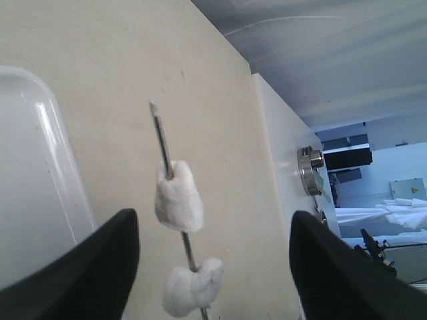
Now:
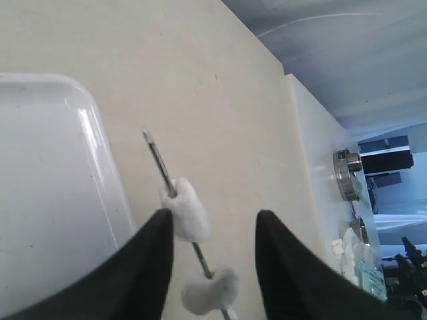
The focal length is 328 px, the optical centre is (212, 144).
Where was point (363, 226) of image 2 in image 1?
[324, 219]
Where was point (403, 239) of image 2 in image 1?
[362, 231]
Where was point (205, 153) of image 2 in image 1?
[170, 149]
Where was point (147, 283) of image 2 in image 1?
on the gripper
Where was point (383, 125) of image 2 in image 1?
[345, 124]
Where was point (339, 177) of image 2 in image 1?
[303, 173]
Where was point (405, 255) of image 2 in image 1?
[364, 246]
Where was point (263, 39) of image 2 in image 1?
[231, 38]
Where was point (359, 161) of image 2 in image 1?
[322, 157]
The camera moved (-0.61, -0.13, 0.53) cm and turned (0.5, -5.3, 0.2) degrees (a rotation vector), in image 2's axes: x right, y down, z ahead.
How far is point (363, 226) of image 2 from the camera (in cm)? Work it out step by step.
In image 1: (324, 219)
Lens distortion: small
Corrected for the turn = (324, 219) rotated by (-0.5, 5.3, -0.2) degrees = (360, 224)
Parallax in x = 360 - 363 = -3 px, too small to triangulate
Estimated depth: about 129.8 cm
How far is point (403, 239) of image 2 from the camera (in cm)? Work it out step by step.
In image 1: (362, 231)
Lens distortion: small
Corrected for the turn = (362, 231) rotated by (-0.5, 5.3, -0.2) degrees = (401, 238)
Parallax in x = 401 - 403 = -2 px, too small to triangulate
Estimated depth: about 178.9 cm
